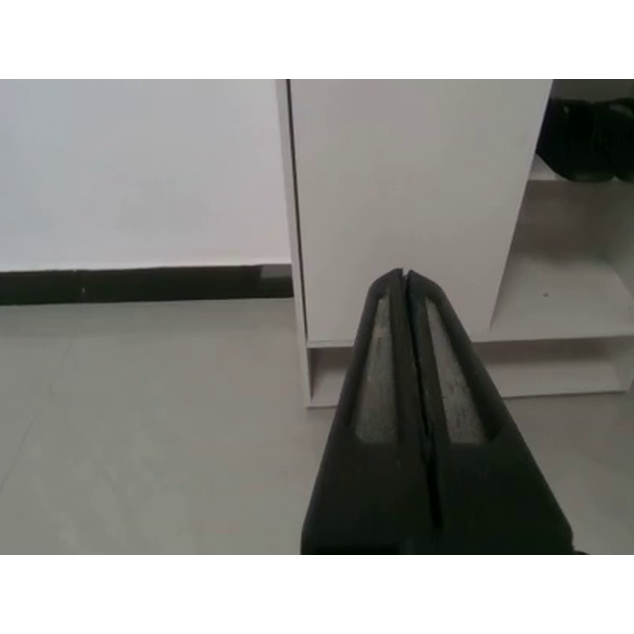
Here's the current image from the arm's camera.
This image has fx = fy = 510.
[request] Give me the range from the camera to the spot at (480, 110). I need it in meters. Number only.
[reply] 0.525
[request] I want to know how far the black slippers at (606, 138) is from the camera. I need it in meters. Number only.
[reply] 0.680
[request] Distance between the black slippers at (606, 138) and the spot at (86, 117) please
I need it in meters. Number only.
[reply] 0.789
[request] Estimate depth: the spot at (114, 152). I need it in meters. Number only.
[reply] 0.875
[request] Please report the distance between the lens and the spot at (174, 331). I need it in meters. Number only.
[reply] 1.008
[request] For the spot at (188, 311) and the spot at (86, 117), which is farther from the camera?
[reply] spot at (188, 311)
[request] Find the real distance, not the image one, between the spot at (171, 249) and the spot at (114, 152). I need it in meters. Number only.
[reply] 0.199
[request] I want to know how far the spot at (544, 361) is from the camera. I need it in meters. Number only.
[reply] 0.894
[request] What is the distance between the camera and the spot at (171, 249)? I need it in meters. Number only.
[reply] 0.999
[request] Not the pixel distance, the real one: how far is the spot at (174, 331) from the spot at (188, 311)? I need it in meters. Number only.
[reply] 0.056
